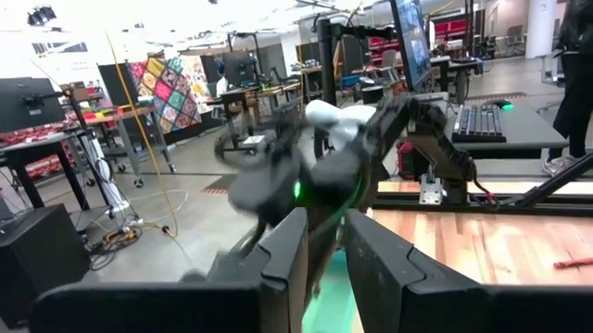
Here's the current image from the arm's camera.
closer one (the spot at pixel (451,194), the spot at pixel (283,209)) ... The spot at pixel (283,209)
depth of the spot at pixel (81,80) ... 458 cm
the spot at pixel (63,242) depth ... 211 cm
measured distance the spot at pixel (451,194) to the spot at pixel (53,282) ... 242 cm
